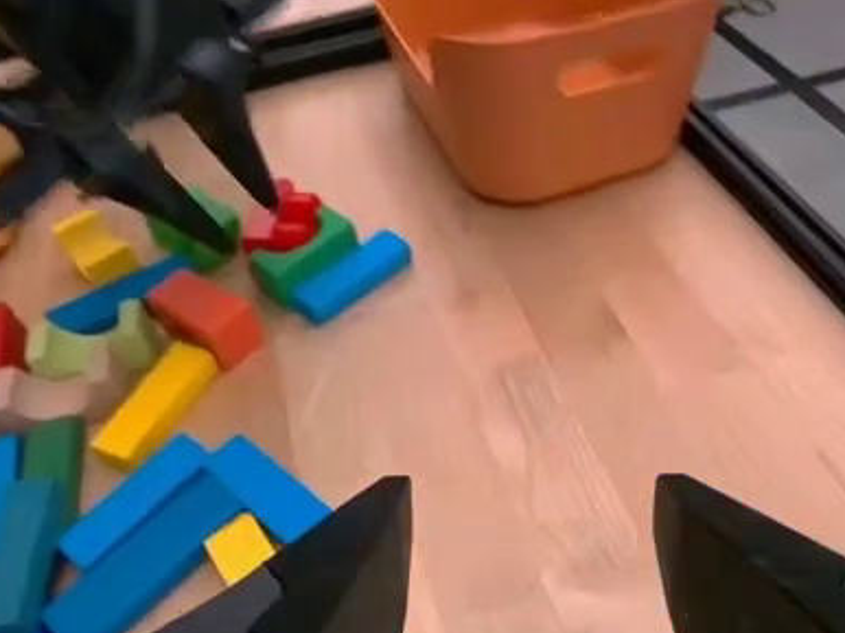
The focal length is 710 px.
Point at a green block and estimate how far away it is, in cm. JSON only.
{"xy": [283, 268], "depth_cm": 40.6}
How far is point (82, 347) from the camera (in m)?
0.400
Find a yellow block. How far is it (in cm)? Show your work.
Pixel: (147, 417)
Opposite edges: (111, 461), (202, 349)
Apparent size = sqrt((202 - 111)**2 + (461 - 349)**2) = 144 px
Real size ~ 7.6 cm
Distance = focal length * real size / apparent size = 710 * 7.6 / 144 = 37.5 cm
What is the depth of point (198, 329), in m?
0.383
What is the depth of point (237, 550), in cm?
31.1
